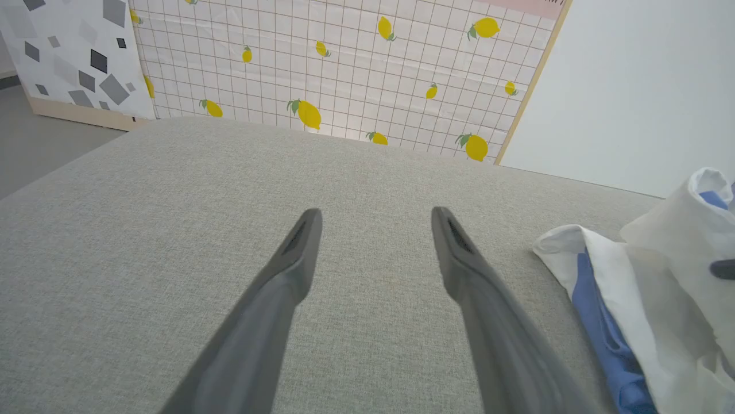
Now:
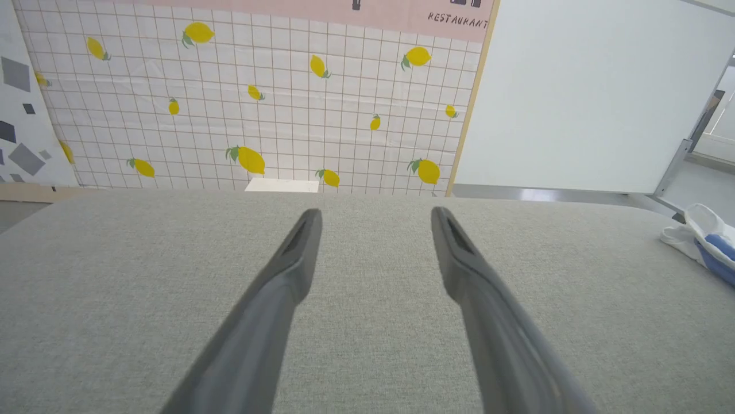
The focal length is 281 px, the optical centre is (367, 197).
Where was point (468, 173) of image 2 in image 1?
[516, 155]
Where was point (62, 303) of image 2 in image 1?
[184, 188]
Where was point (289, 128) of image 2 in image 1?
[348, 87]
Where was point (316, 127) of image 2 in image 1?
[374, 89]
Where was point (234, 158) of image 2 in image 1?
[294, 111]
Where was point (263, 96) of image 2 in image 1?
[328, 53]
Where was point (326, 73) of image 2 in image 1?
[391, 36]
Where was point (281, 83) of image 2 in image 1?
[347, 42]
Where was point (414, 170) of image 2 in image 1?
[462, 144]
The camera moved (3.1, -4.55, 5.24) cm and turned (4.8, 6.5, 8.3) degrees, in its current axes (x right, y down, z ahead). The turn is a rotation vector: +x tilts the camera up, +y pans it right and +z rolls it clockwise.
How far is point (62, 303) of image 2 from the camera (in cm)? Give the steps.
Same point in image 1: (184, 188)
Lens distortion: too large to triangulate
Depth ~ 22.6 cm
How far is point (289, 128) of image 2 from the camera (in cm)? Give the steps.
Same point in image 1: (348, 87)
Lens distortion: small
With the camera's turn undone = (348, 87) rotated by (-4.8, -6.5, -8.3) degrees = (303, 118)
Shift in x = 303 - 289 = 14 px
Pixels from centre = 303 - 367 = -64 px
Depth = (focal length * move right - pixels from centre * move ahead) / shift = (281 * 3.1 - (-64) * 5.24) / 14 = (871.1 - (-335.36)) / 14 = 1206.46 / 14 = 86.2 cm
